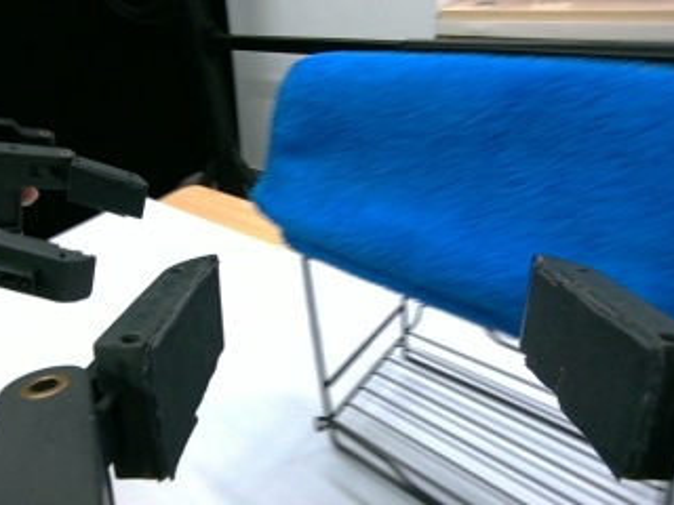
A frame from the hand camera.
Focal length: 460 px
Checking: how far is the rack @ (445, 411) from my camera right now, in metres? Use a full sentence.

The image puts the rack @ (445, 411) at a depth of 0.362m.

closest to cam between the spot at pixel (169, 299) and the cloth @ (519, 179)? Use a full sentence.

Between the spot at pixel (169, 299) and the cloth @ (519, 179), the one more in the foreground is the spot at pixel (169, 299).

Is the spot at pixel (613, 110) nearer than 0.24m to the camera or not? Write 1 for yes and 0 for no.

1

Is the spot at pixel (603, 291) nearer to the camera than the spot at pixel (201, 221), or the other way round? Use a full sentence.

Between the spot at pixel (603, 291) and the spot at pixel (201, 221), the nearer to the camera turns out to be the spot at pixel (603, 291).

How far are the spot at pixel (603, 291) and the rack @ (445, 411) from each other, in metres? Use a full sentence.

The distance of the spot at pixel (603, 291) from the rack @ (445, 411) is about 0.309m.

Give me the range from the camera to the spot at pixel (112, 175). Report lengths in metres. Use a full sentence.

Measured from the camera, the spot at pixel (112, 175) is 0.246m away.

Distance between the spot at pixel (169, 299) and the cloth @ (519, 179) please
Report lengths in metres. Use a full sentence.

The 3D distance between the spot at pixel (169, 299) and the cloth @ (519, 179) comes to 0.112m.

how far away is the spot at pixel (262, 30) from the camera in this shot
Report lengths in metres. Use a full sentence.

The depth of the spot at pixel (262, 30) is 1.676m.

